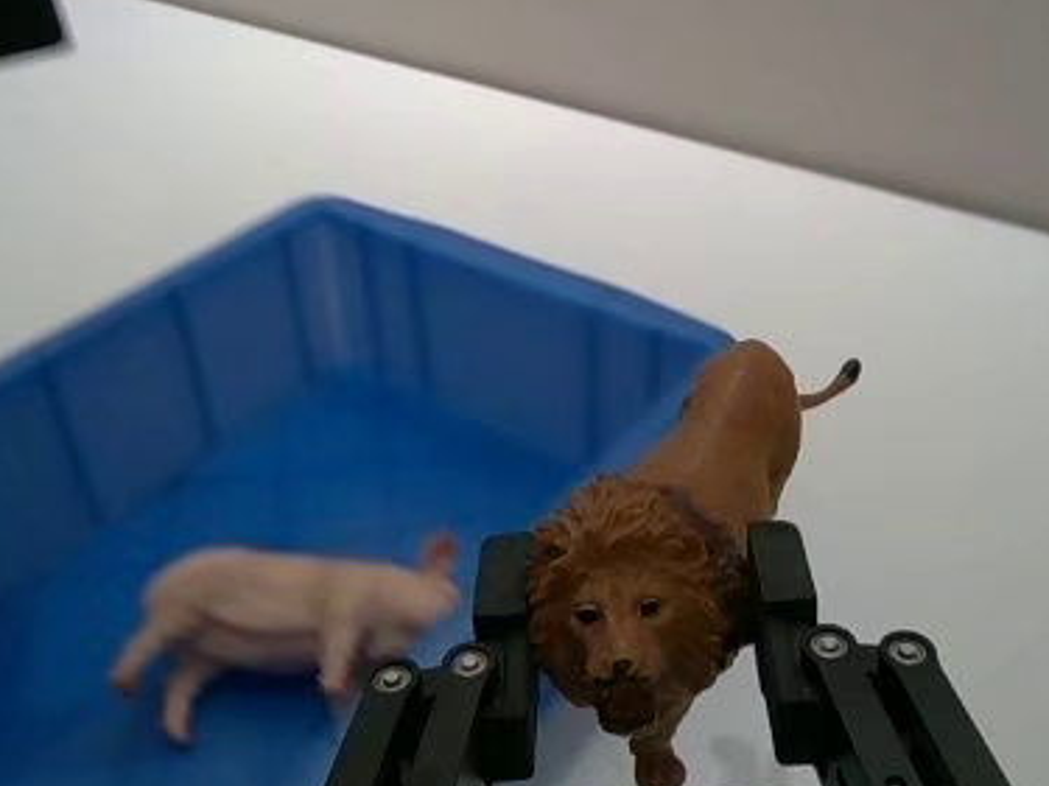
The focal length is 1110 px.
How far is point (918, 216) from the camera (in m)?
0.535
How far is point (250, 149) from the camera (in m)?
0.600
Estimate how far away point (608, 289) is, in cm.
35.3
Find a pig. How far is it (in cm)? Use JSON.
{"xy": [233, 605], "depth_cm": 29.6}
